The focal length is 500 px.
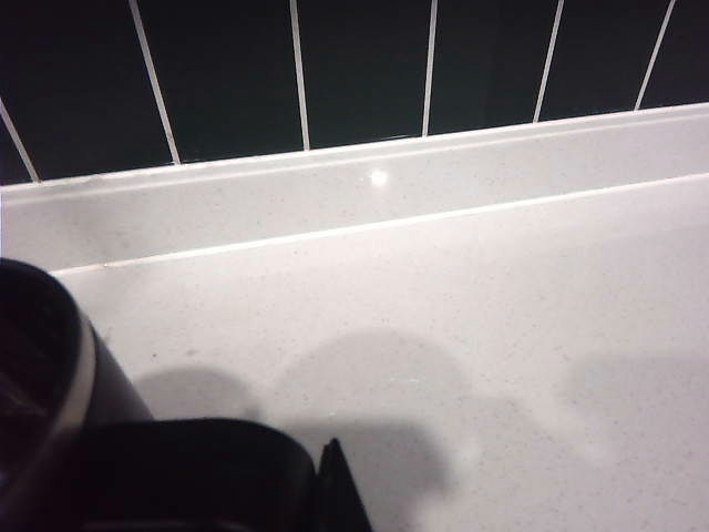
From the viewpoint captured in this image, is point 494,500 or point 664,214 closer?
point 494,500

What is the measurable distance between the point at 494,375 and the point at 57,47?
0.267 metres

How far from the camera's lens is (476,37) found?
0.290m

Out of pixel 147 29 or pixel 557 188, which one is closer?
pixel 147 29

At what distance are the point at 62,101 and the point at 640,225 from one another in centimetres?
35.9

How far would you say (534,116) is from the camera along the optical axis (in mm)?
334

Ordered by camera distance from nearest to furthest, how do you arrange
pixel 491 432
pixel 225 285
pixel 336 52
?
pixel 491 432, pixel 336 52, pixel 225 285

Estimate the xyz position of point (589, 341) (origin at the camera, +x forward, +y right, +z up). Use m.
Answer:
(0.266, 0.120, -0.041)

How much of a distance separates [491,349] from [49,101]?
0.859 feet

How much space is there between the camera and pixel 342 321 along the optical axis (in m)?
0.279

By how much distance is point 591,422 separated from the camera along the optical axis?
0.230m

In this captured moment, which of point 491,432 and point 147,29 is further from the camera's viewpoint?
point 147,29

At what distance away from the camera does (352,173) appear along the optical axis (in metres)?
0.315

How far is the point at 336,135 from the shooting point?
0.309 metres

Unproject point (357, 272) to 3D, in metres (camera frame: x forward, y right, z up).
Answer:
(0.311, -0.002, -0.005)

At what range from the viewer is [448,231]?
34.2cm

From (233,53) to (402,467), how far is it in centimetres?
22.0

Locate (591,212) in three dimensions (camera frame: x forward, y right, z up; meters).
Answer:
(0.357, 0.162, 0.037)

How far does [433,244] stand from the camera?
0.331m

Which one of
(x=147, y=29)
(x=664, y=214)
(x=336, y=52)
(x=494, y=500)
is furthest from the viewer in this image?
(x=664, y=214)

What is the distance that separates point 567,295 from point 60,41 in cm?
29.8

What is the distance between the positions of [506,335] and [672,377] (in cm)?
8.0

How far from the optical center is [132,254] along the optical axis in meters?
0.315
